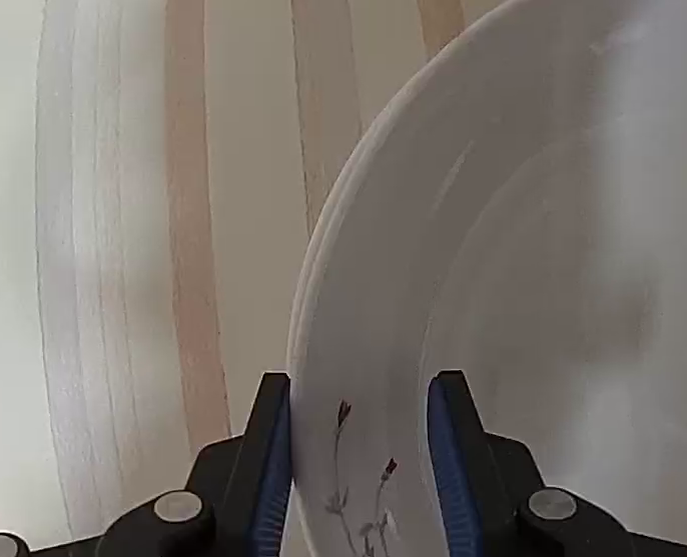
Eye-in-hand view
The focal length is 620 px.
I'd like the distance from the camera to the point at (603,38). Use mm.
130 mm
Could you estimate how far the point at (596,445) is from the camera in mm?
147 mm
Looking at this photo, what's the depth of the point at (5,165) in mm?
168 mm
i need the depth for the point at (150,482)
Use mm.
167 mm
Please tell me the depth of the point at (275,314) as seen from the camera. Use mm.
172 mm
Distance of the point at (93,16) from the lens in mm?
171 mm
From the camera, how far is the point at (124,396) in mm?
167 mm
